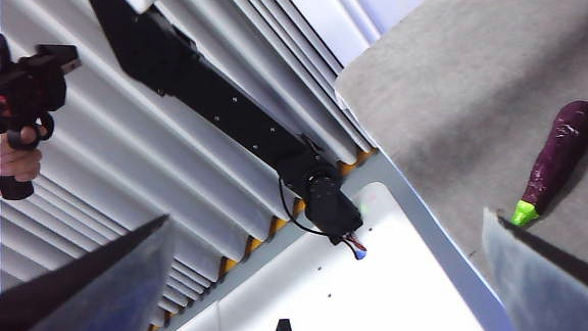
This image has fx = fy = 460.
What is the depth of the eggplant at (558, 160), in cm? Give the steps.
True span ~ 15.1 cm
Edge pixels: (532, 219), (586, 101)
Span in pixels = sqrt((586 - 532)**2 + (219 - 101)**2) = 130 px
Distance = focal length * true span / span in pixels = 460 * 15.1 / 130 = 53.4 cm
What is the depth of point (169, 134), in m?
1.653
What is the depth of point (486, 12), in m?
0.799
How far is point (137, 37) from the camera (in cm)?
45.4
